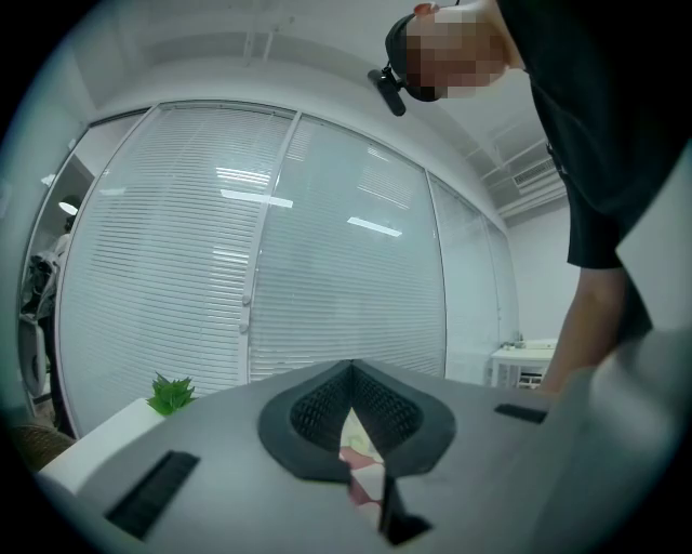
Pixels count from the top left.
deeper of the point at (453,205) and the point at (226,359): The point at (453,205)
depth to the point at (473,212): 1536 mm
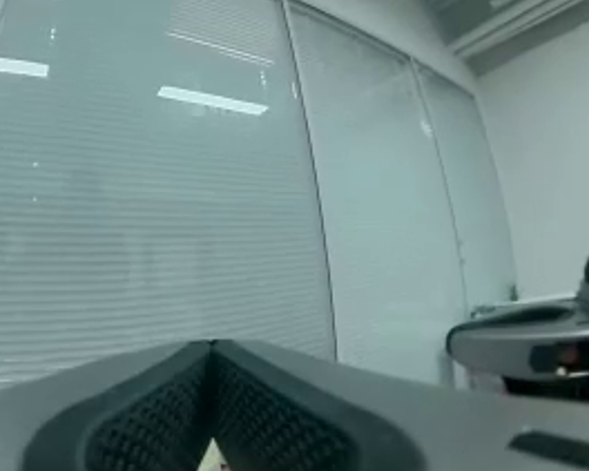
deeper of the point at (407,10) and the point at (128,313): The point at (407,10)
depth to the point at (445,295): 1807 mm
